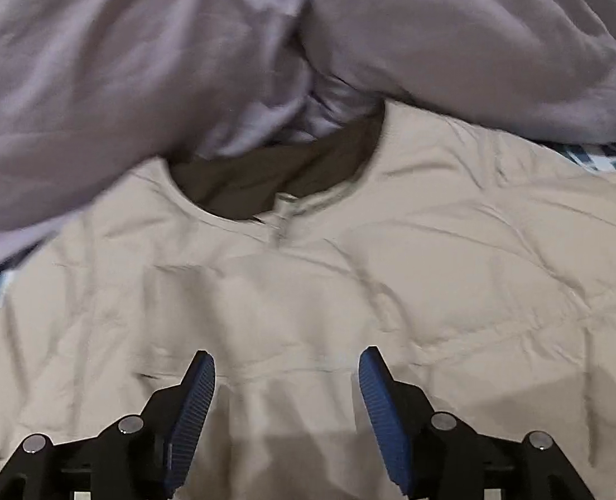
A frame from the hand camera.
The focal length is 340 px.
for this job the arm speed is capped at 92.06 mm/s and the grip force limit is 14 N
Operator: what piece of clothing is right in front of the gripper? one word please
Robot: jacket
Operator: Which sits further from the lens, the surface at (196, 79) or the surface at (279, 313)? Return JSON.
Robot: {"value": "surface at (196, 79)"}
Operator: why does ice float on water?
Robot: ice floats because water expands as it freezes, making it less dense than the liquid.
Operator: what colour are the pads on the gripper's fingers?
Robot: dark blue
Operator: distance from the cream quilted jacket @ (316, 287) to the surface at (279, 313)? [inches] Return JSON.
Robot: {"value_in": 0.9}
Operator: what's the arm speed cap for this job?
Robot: the arm speed is capped at 92.06 mm/s.
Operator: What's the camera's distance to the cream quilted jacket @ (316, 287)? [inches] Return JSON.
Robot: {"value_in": 6.9}
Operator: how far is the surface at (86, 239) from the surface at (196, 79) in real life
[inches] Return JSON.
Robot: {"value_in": 6.4}
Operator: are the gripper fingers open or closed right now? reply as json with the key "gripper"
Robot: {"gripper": "open"}
